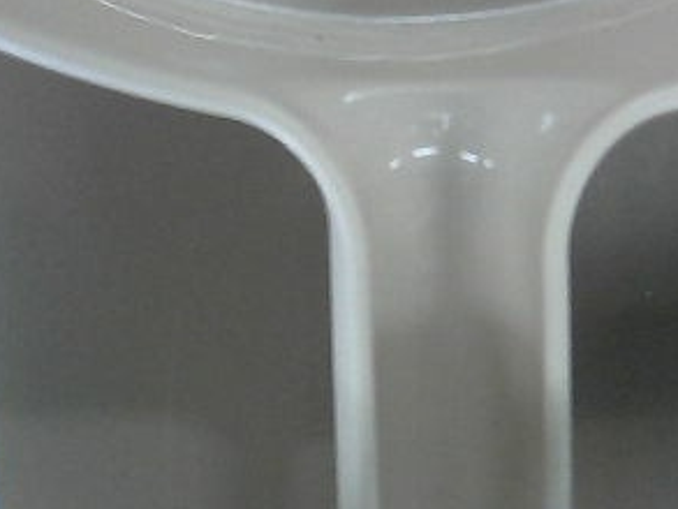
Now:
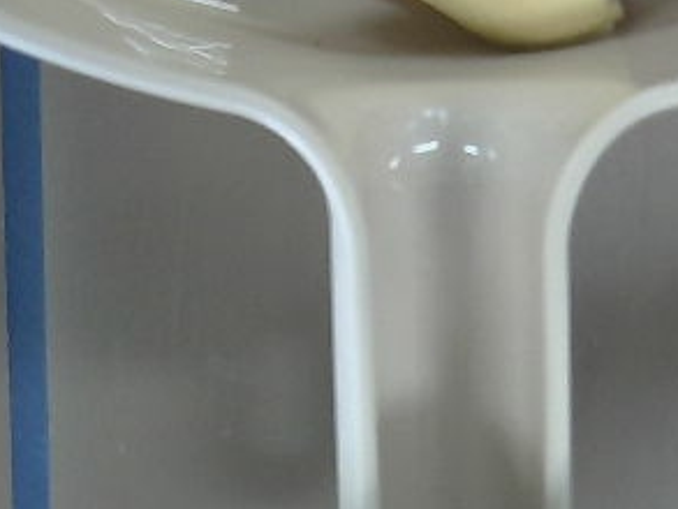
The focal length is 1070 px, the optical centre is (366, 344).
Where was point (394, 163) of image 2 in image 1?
moved
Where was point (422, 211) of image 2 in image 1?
moved
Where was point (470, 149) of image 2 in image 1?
moved
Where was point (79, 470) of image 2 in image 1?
out of view
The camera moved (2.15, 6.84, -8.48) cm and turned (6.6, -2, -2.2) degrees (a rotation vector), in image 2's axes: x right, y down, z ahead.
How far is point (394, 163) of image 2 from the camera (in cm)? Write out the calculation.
Same point in image 1: it moved, so can't triangulate
Depth by eye ~ 14.2 cm
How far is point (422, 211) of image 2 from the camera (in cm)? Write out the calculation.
Same point in image 1: it moved, so can't triangulate
Depth by eye ~ 14.2 cm
